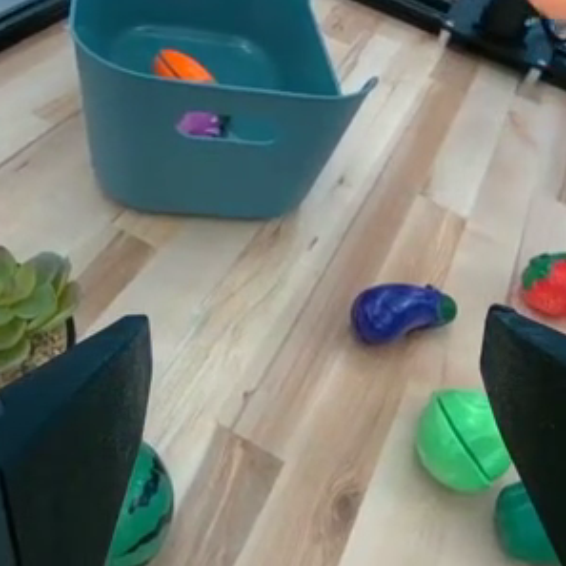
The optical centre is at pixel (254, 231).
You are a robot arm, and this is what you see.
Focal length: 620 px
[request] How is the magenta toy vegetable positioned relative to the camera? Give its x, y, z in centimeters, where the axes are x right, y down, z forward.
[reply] (8.4, 4.7, 37.3)
